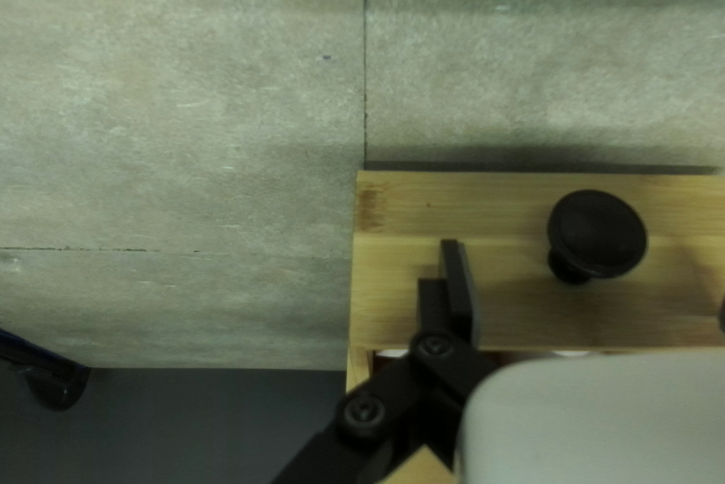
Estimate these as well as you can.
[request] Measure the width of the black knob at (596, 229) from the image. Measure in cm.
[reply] 3.4 cm
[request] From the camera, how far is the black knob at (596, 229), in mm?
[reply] 163 mm
